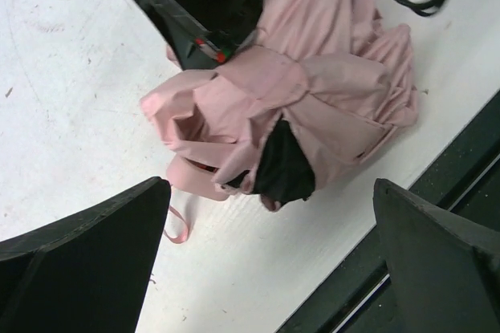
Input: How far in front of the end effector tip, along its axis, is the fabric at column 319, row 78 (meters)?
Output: About 0.066 meters along the axis.
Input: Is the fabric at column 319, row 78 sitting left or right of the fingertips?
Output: Right.
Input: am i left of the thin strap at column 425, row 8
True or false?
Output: true
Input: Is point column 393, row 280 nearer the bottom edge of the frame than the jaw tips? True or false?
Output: True.
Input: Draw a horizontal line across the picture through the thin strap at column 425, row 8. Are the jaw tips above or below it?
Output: The jaw tips appear below the thin strap at column 425, row 8 in the picture.
